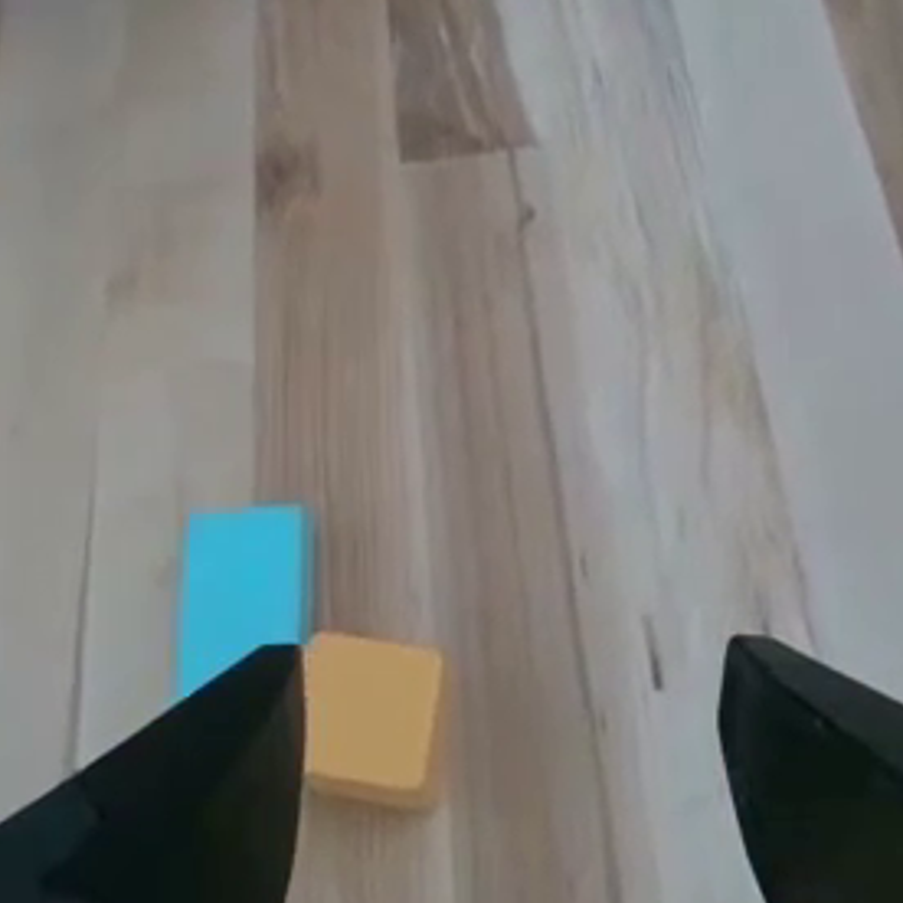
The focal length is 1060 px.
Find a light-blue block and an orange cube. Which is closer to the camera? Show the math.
Light-blue block: pixel (243, 593), depth ~ 24.4 cm
Orange cube: pixel (371, 724), depth ~ 21.4 cm
Depths: 21.4 < 24.4
Closer: orange cube
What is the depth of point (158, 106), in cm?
33.0
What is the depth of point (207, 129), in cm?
32.4
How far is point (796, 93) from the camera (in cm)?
30.3
